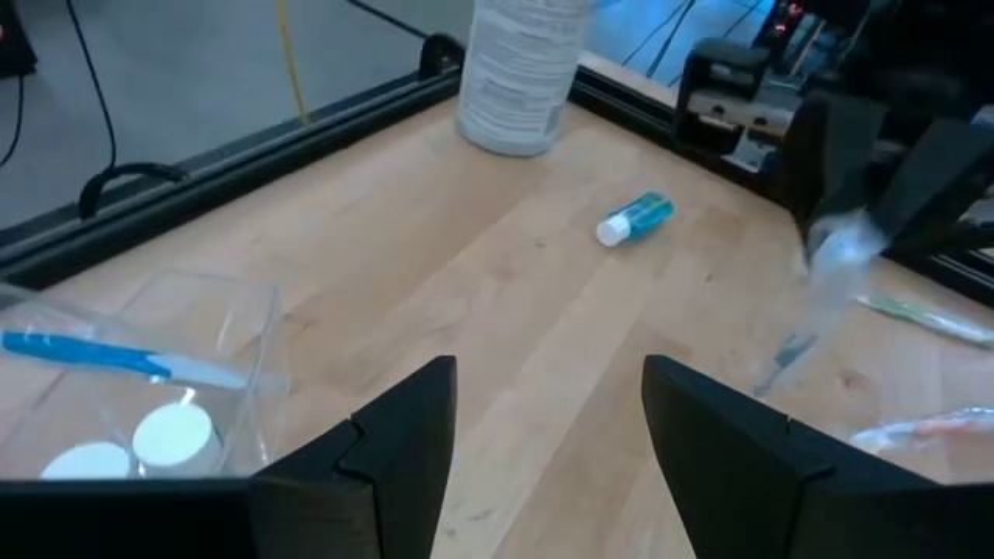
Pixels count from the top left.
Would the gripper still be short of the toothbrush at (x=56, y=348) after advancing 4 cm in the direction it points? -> yes
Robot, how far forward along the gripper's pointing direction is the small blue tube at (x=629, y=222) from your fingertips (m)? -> Approx. 0.331 m.
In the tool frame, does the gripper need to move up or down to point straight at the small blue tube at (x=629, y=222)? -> Go down.
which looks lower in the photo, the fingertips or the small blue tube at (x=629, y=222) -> The fingertips are lower in the photo.
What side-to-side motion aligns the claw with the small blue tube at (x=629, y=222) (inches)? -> Approximately 3.9 in right.
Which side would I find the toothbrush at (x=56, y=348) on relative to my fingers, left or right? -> Left, I think.
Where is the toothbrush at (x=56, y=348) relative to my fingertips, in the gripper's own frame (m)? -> Move the gripper 0.174 m left, 0.030 m down and 0.067 m forward.
